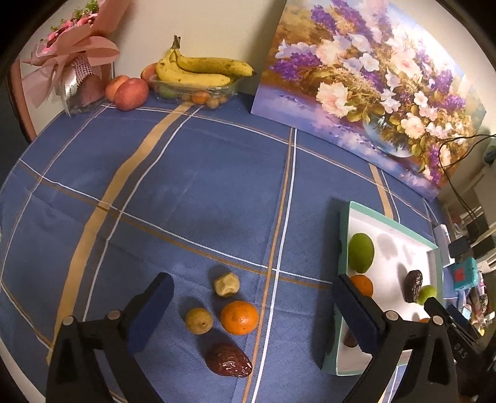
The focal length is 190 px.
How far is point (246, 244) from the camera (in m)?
0.216
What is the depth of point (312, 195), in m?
0.273
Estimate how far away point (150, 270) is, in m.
0.176
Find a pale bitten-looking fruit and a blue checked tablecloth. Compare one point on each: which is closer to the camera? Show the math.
Pale bitten-looking fruit: at (226, 284), depth ≈ 17.1 cm
Blue checked tablecloth: at (192, 186), depth ≈ 23.7 cm
Depths: 17.1 < 23.7
Closer to the camera: pale bitten-looking fruit
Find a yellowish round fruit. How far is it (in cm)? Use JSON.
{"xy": [199, 320], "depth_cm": 14.8}
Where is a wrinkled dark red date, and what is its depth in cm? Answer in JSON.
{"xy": [228, 360], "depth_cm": 13.0}
